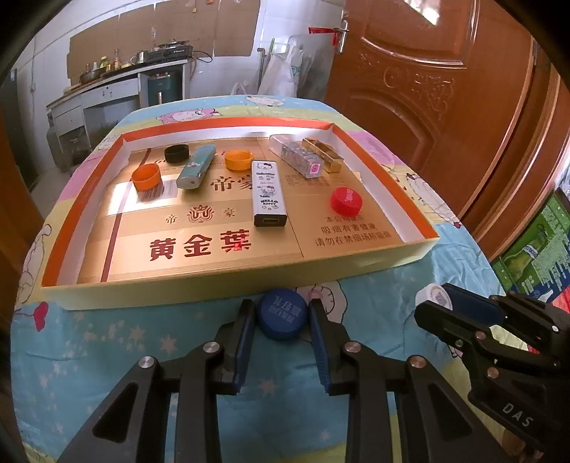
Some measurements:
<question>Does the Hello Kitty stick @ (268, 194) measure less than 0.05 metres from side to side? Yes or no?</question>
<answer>yes</answer>
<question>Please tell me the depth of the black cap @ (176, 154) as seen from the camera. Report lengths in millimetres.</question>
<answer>Maybe 205 millimetres.</answer>
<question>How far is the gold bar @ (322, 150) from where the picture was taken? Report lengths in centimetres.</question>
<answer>24.4 centimetres.</answer>
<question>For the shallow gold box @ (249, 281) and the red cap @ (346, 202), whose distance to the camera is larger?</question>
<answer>The red cap is the more distant one.</answer>
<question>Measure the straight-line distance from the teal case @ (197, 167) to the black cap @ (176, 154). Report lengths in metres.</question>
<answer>approx 0.057 metres</answer>
